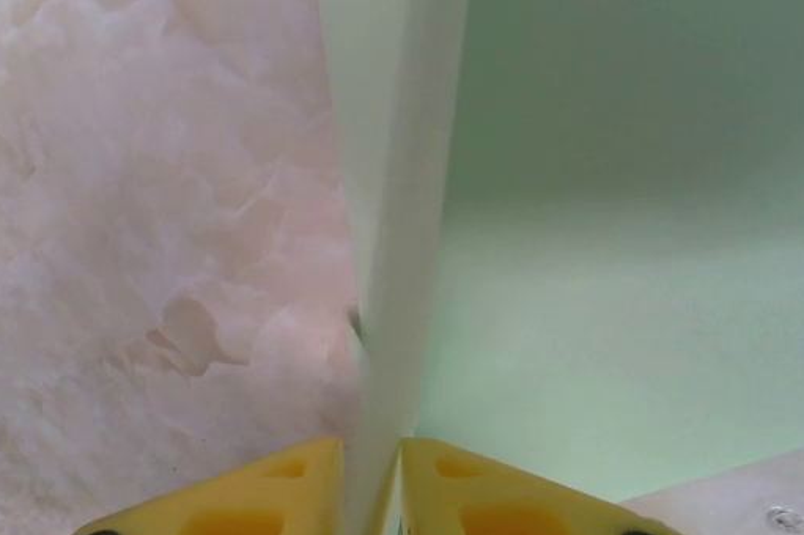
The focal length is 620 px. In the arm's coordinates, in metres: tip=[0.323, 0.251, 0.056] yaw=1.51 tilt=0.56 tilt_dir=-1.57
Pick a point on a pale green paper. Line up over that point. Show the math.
Pale green paper: at (655, 296)
Going straight down, the gripper lands at: (485, 319)
Offset right in the picture ~ 0.030 m
Offset up in the picture ~ 0.015 m
Picture right, in the arm's axes = (cos(yaw), sin(yaw)) = (cos(1.51), sin(1.51)) = (0.061, 0.998)
Picture up, in the arm's axes = (-sin(yaw), cos(yaw)) = (-0.998, 0.061)
Move = offset right * picture right + offset up * picture up = 0.030 * (0.061, 0.998) + 0.015 * (-0.998, 0.061) = (-0.013, 0.031) m
Target = tip + move = (0.323, 0.251) + (-0.013, 0.031) = (0.310, 0.282) m
Distance to move = sqrt((-0.013)**2 + 0.031**2) = 0.034 m
Already lined up (within 0.02 m)? 0.034 >= 0.02, so no
